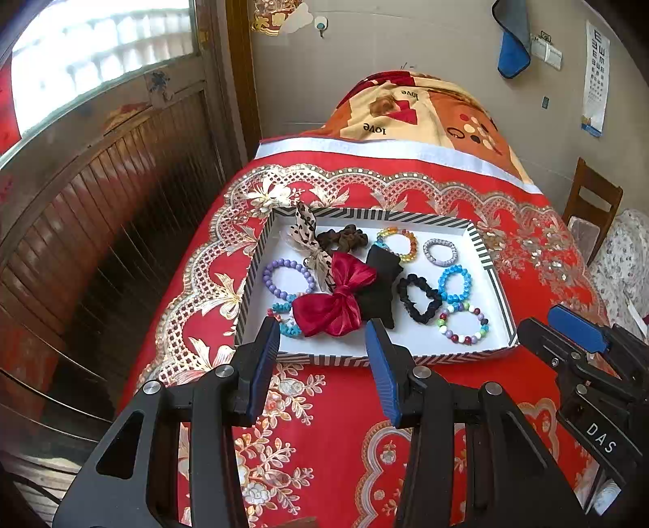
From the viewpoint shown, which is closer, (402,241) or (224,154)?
(402,241)

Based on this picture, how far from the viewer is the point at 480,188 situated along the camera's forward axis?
43.7 cm

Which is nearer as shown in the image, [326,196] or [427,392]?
[427,392]

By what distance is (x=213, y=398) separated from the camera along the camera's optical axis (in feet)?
0.210

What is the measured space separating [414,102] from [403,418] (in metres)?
0.738

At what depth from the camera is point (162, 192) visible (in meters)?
0.433

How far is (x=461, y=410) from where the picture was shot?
0.062m

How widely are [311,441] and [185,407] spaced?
0.631 ft

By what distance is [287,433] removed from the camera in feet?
0.687

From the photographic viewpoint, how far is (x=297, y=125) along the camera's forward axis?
75.9 centimetres

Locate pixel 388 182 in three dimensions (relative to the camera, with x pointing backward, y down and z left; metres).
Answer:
(-0.437, -0.156, -0.125)

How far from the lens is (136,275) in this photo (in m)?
0.382

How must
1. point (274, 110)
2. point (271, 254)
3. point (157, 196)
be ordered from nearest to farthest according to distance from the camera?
point (271, 254) → point (157, 196) → point (274, 110)

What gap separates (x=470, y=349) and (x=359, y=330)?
146mm

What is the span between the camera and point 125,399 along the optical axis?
0.210 m

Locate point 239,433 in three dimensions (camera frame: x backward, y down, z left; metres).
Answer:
(-0.206, 0.172, 0.084)

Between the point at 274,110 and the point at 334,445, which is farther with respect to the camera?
the point at 274,110

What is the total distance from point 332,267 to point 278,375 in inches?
5.47

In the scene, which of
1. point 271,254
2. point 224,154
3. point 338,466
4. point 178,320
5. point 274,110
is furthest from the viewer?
point 274,110

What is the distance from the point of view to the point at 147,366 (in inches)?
9.63

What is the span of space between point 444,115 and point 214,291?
692mm

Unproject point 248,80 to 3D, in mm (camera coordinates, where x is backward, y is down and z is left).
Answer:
(-606, -586, 228)

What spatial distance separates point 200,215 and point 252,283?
40.9cm
